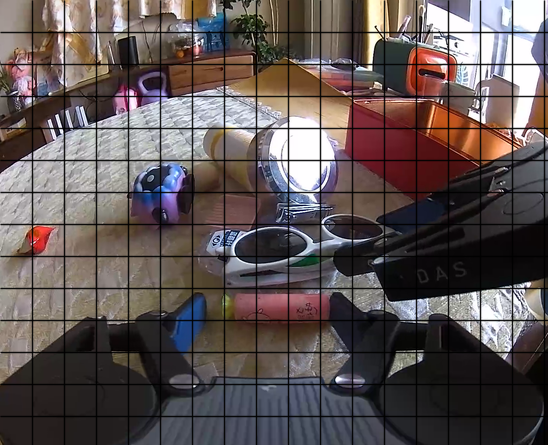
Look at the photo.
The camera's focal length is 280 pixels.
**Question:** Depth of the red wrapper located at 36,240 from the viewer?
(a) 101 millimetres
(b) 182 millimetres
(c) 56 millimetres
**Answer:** b

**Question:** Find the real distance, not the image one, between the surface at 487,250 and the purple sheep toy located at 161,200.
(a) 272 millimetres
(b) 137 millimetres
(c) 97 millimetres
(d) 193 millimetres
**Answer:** d

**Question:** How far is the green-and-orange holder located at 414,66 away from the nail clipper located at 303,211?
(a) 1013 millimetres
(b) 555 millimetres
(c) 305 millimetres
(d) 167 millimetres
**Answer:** b

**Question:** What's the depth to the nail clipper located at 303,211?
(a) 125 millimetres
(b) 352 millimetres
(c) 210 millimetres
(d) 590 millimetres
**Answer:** c

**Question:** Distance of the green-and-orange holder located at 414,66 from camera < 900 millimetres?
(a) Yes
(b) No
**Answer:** a

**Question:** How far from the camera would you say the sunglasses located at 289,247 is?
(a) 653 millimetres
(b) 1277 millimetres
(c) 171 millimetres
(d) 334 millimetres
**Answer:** c

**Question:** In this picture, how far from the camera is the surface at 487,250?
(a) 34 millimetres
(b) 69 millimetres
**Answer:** b

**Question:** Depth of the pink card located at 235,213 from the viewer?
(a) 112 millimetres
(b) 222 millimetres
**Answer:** b

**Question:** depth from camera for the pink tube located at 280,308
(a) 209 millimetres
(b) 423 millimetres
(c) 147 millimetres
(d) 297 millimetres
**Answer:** c

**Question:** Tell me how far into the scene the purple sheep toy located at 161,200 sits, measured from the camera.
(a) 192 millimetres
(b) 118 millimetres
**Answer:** a

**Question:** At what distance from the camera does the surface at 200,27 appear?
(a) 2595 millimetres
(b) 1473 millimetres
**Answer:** b

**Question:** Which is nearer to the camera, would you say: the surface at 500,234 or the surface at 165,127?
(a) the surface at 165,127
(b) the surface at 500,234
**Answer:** b

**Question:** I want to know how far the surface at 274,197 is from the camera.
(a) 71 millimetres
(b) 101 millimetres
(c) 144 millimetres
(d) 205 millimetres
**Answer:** d

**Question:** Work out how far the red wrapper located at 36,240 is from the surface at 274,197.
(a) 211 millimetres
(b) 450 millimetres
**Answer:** a

